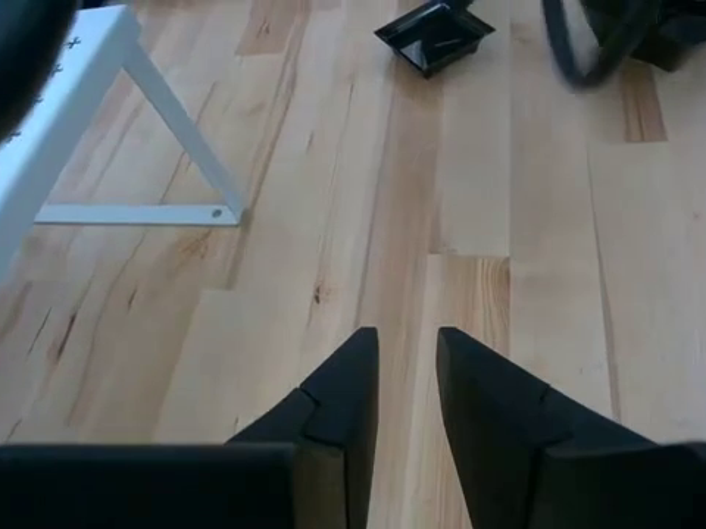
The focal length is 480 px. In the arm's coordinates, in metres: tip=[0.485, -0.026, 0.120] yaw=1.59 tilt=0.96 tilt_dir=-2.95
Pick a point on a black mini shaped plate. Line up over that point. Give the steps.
Black mini shaped plate: pixel (433, 36)
Going straight down, the gripper lands at: (455, 465)
Gap right in the picture ~ 0.014 m, ignoring height (the point only appears left of the landing spot because of the viewpoint)
Gap up in the picture ~ 0.282 m
Picture right, in the arm's axes = (cos(yaw), sin(yaw)) = (cos(1.59), sin(1.59)) = (-0.019, 1.000)
Picture up, in the arm's axes = (-sin(yaw), cos(yaw)) = (-1.000, -0.019)
Move = gap right * picture right + gap up * picture up = 0.014 * (-0.019, 1.000) + 0.282 * (-1.000, -0.019) = (-0.282, 0.009) m
Target = tip + move = (0.485, -0.026) + (-0.282, 0.009) = (0.203, -0.017) m
Length of the move = sqrt((-0.282)**2 + 0.009**2) = 0.282 m
Lined up to begin with (within 0.02 m)? 0.282 >= 0.02, so no
